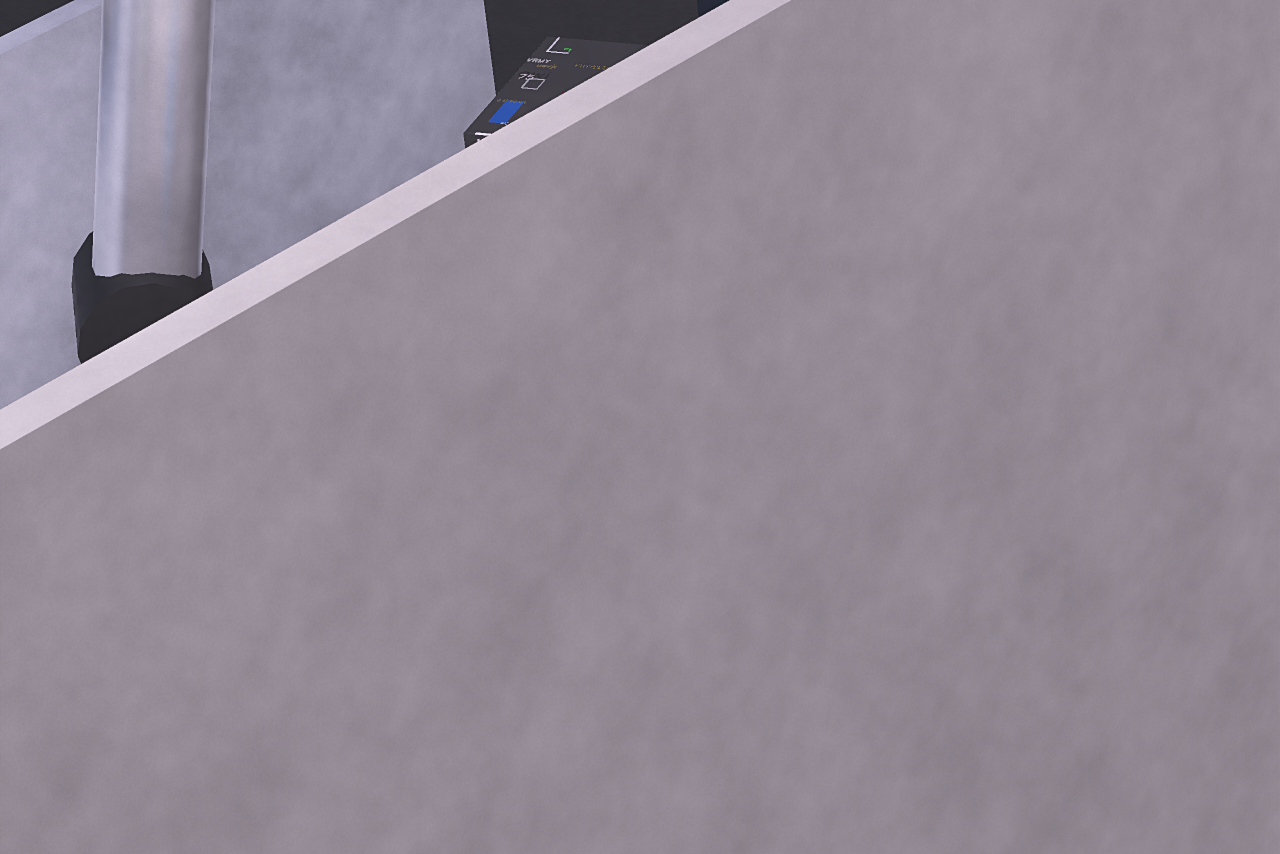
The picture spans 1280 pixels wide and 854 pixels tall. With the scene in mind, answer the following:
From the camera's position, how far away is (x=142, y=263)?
244.4 cm

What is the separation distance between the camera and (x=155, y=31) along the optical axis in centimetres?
237.5

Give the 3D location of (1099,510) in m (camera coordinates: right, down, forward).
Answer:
(0.200, 0.036, 1.913)

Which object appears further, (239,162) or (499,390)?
(239,162)

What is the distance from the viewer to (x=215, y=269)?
2950 millimetres

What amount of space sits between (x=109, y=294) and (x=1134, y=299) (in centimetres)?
74.9

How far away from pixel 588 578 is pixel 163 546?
0.23 m

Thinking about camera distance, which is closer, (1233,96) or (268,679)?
(268,679)

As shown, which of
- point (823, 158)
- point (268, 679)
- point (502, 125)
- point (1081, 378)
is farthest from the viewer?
point (502, 125)

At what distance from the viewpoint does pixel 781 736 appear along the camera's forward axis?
1.79 meters

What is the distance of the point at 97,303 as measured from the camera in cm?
243.7

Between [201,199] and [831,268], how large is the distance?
798 millimetres

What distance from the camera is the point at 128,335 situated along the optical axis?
245.0 cm

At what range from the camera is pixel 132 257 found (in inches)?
96.14

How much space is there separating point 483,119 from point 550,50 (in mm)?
96

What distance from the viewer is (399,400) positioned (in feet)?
5.12

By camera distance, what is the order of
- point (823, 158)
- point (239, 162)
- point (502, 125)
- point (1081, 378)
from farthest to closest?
point (239, 162) → point (502, 125) → point (1081, 378) → point (823, 158)

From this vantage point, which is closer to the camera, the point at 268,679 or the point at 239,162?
the point at 268,679

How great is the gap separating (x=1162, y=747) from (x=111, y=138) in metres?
0.73

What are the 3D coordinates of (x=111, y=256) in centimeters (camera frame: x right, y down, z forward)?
(-29.4, -9.5, 244.8)

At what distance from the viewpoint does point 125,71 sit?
2391 millimetres

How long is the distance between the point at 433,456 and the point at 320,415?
64mm

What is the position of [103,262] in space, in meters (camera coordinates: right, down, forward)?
(-0.300, -0.092, 2.455)
